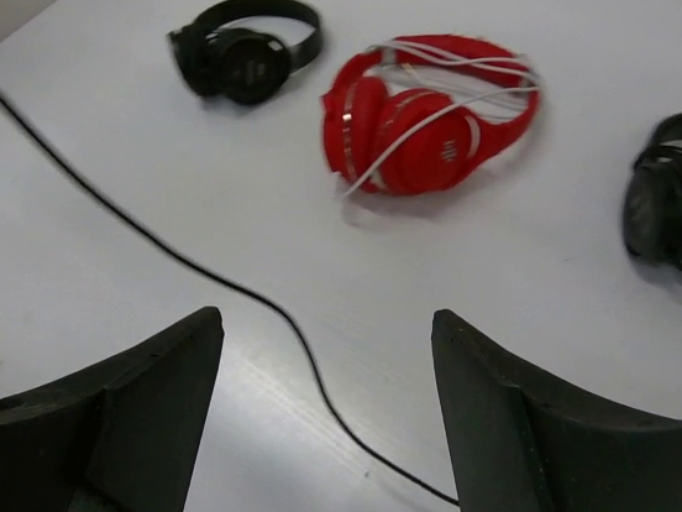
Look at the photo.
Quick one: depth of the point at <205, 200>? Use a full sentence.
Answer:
The point at <205, 200> lies at roughly 438 millimeters from the camera.
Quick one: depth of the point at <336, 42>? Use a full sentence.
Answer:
The point at <336, 42> lies at roughly 527 millimeters from the camera.
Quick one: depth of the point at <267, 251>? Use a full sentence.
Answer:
The point at <267, 251> lies at roughly 400 millimeters from the camera.
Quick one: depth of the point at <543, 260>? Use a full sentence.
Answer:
The point at <543, 260> lies at roughly 357 millimeters from the camera.
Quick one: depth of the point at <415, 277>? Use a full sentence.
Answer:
The point at <415, 277> lies at roughly 366 millimeters from the camera.
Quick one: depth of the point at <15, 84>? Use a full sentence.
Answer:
The point at <15, 84> lies at roughly 584 millimeters from the camera.
